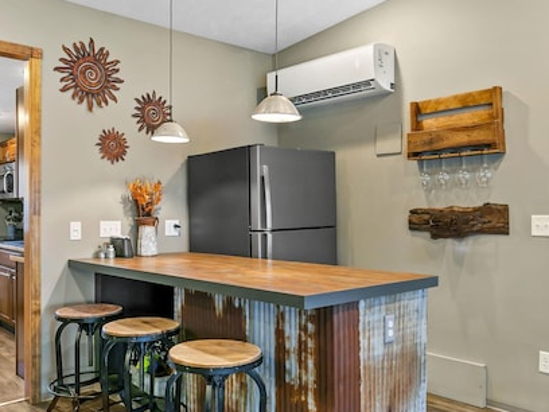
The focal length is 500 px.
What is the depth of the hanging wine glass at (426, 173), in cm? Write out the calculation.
Opposite edges: (421, 160), (428, 190)
Real size ≈ 20.9 cm
Size in the image = sqrt((428 - 421)^2 + (190 - 160)^2) = 31 px
Depth = focal length * real size / size in the image = 500 * 20.9 / 31 = 337.1 cm
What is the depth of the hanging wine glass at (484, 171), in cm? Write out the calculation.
Opposite edges: (488, 157), (479, 187)
Real size ≈ 19.0 cm
Size in the image = sqrt((488 - 479)^2 + (187 - 157)^2) = 31 px
Depth = focal length * real size / size in the image = 500 * 19.0 / 31 = 306.5 cm
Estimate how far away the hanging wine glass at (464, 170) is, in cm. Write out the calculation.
Opposite edges: (460, 158), (468, 186)
Real size ≈ 17.9 cm
Size in the image = sqrt((468 - 460)^2 + (186 - 158)^2) = 29 px
Depth = focal length * real size / size in the image = 500 * 17.9 / 29 = 308.6 cm
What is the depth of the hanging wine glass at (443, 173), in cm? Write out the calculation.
Opposite edges: (437, 158), (446, 188)
Real size ≈ 20.0 cm
Size in the image = sqrt((446 - 437)^2 + (188 - 158)^2) = 31 px
Depth = focal length * real size / size in the image = 500 * 20.0 / 31 = 322.6 cm
